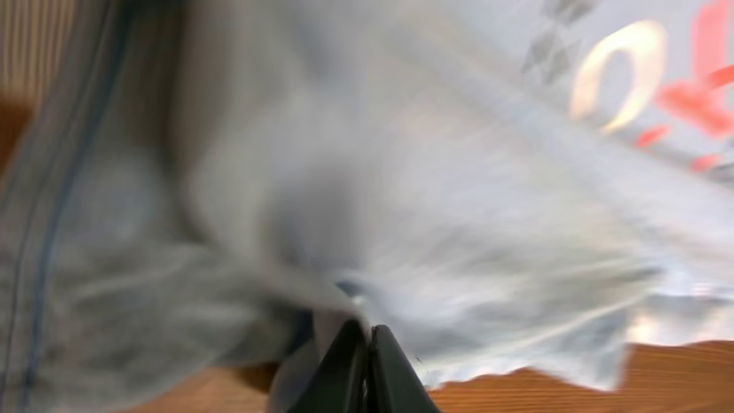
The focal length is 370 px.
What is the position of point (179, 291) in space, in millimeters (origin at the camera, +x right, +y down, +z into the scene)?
(-55, 25, 108)

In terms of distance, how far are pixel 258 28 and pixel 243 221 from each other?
0.051 meters

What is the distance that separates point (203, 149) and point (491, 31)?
0.286ft

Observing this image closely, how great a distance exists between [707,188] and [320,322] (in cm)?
18.8

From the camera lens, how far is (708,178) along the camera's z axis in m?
0.171

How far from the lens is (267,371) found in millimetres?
130

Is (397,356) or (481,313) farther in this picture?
(481,313)

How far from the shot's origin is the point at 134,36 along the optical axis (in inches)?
3.15

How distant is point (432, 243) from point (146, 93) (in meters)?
0.095

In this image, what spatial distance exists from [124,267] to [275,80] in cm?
6.5

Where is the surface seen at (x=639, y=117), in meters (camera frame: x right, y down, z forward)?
(0.105, -0.035, 0.143)

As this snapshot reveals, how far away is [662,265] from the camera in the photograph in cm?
18.0

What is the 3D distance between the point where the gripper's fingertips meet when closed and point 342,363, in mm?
26

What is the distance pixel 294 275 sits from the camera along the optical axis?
11.8cm

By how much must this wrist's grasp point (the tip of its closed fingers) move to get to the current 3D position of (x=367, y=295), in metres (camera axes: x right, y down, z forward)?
(0.001, -0.003, 0.035)

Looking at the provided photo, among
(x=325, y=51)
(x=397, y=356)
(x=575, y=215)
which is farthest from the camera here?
(x=575, y=215)

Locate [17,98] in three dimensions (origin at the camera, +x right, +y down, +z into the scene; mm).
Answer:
(-75, -23, 79)

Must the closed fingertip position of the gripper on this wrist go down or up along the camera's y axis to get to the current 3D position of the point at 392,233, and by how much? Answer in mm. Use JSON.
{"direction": "up", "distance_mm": 25}

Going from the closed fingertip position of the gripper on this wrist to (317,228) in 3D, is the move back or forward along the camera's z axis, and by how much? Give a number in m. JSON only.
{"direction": "forward", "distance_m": 0.019}

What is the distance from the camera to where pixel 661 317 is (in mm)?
196

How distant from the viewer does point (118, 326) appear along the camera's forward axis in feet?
0.347

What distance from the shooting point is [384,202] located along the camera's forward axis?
0.390 feet

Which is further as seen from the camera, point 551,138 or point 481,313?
point 481,313

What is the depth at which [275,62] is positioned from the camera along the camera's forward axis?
0.301 feet

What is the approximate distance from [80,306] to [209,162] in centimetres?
5.3

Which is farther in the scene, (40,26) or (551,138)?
(551,138)

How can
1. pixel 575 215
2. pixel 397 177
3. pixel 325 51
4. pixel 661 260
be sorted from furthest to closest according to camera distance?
pixel 661 260, pixel 575 215, pixel 397 177, pixel 325 51
